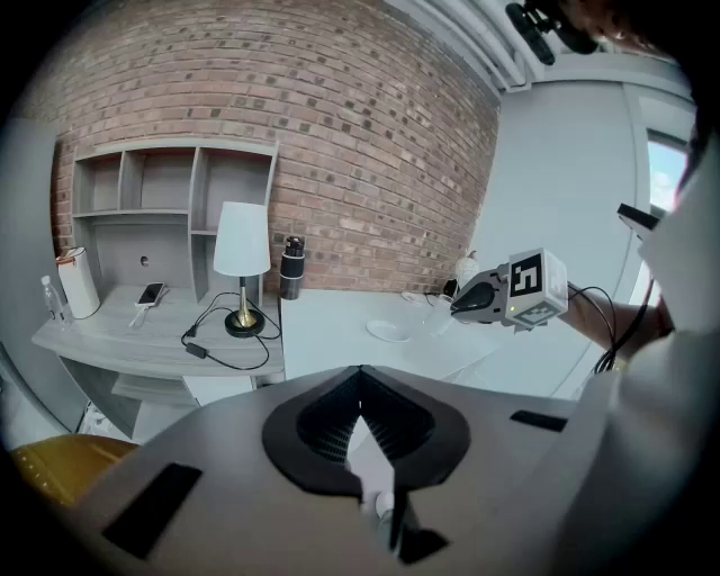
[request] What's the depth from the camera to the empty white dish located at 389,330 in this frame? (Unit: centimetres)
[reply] The depth of the empty white dish located at 389,330 is 66.1 centimetres.
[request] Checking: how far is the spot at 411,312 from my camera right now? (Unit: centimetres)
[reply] The camera sees the spot at 411,312 at a depth of 86.3 centimetres.
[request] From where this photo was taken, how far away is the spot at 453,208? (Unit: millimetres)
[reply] Measured from the camera, the spot at 453,208 is 990 millimetres away.
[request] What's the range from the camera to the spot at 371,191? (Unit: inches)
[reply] The spot at 371,191 lies at roughly 29.1 inches from the camera.
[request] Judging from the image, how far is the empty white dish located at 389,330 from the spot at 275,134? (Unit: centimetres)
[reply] The 3D distance between the empty white dish located at 389,330 and the spot at 275,134 comes to 89.5 centimetres.
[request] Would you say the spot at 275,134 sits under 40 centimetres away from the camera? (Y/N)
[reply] N
